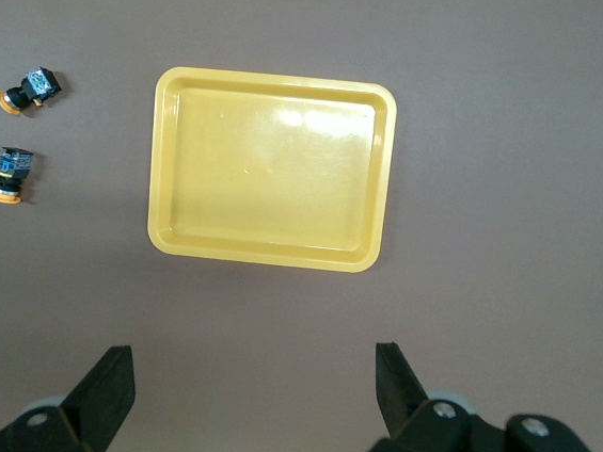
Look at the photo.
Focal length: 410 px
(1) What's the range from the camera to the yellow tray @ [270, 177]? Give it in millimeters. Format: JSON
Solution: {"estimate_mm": 604}
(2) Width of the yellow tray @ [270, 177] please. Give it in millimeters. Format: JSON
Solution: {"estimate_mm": 335}
